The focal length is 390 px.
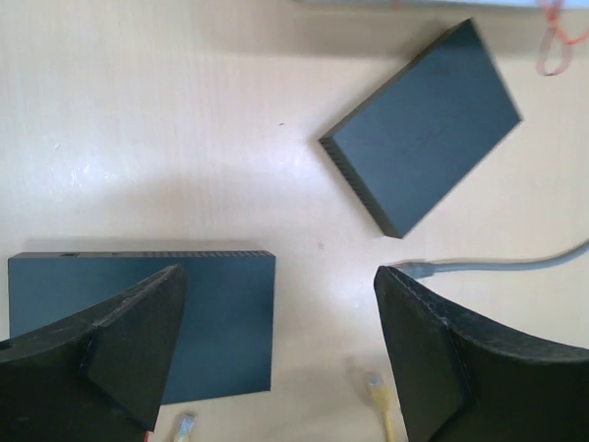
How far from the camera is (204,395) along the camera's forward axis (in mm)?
257

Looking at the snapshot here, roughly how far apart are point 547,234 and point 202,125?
352 mm

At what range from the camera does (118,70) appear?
0.808 feet

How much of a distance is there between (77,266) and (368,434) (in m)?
0.275

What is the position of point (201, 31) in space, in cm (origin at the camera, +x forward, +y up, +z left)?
(26.1, 12.7, 6.3)

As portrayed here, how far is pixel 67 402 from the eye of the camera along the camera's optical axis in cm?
7.1

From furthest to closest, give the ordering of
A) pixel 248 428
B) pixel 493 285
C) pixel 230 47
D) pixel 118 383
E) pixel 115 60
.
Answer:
pixel 493 285 > pixel 248 428 > pixel 230 47 > pixel 115 60 > pixel 118 383

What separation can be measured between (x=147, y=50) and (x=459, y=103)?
0.777ft

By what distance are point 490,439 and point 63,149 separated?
0.263m

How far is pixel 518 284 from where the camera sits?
14.96 inches

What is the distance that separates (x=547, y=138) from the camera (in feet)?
1.237

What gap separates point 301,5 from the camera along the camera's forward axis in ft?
0.929

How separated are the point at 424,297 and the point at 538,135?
1.153 ft

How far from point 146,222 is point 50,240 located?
0.058 metres

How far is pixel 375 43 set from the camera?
1.003 ft

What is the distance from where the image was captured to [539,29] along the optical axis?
365 mm

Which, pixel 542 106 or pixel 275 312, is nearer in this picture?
pixel 275 312

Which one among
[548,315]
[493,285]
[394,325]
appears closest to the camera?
[394,325]

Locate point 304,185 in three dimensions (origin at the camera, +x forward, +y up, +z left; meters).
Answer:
(0.296, 0.027, -0.007)

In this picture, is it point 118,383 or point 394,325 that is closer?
point 118,383

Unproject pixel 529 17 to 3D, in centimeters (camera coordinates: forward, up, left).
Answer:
(35.9, 19.0, -21.9)

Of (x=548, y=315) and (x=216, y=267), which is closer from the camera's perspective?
(x=216, y=267)

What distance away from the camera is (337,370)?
12.53 inches
